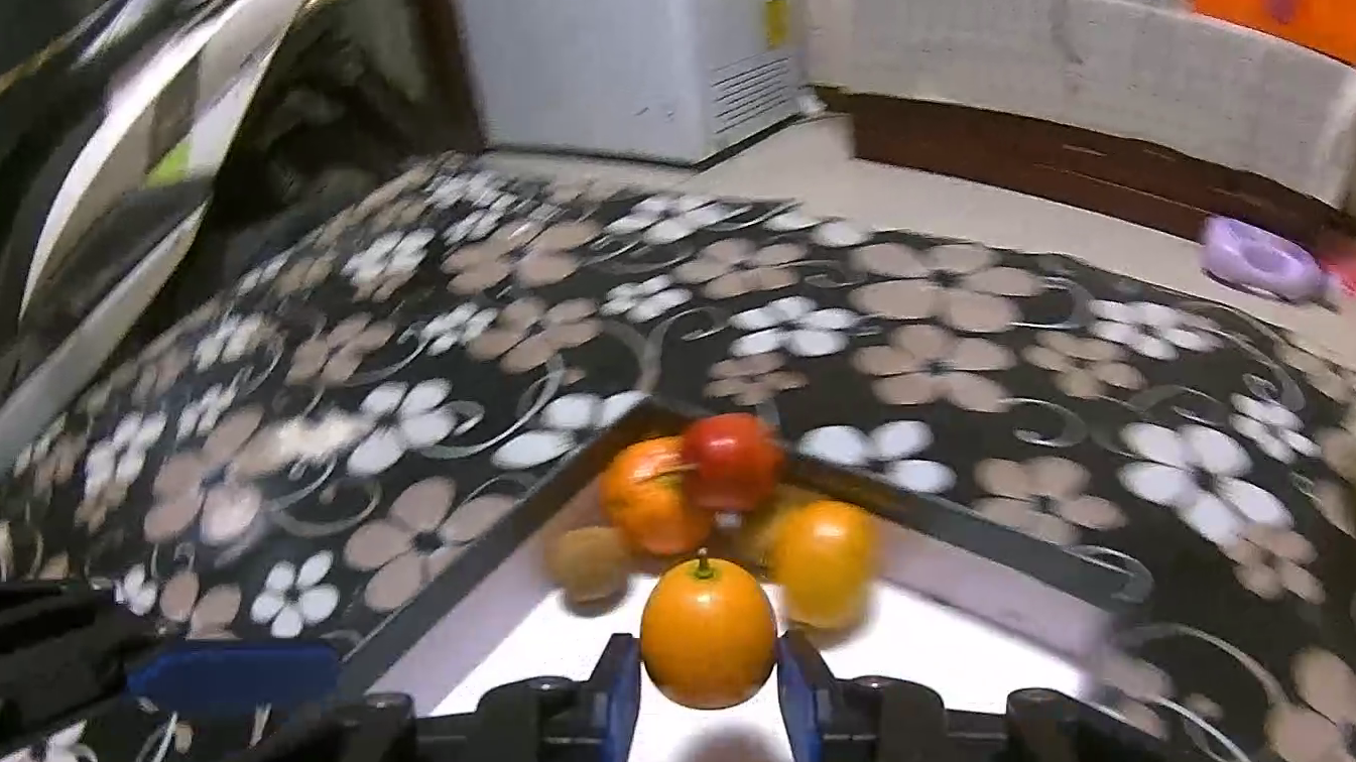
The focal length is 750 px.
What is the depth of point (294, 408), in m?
0.371
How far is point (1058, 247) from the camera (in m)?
1.349
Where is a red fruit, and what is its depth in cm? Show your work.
Pixel: (733, 455)
Opposite edges: (732, 413), (732, 511)
Size in pixels = 511 − 413 = 98 px
Physical size ≈ 3.0 cm
Distance from the camera = focal length × physical size / size in pixels = 750 × 3.0 / 98 = 23.0 cm
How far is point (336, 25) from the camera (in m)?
0.990
